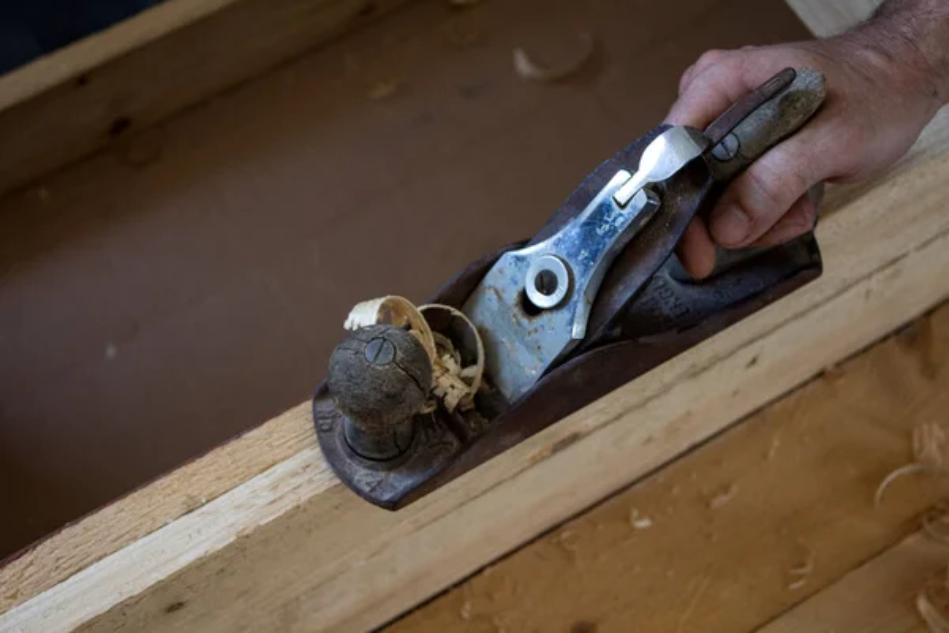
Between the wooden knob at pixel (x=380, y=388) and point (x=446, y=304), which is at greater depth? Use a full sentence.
Between the wooden knob at pixel (x=380, y=388) and point (x=446, y=304), the one lying at greater depth is point (x=446, y=304).
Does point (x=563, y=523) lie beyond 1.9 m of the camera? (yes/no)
No
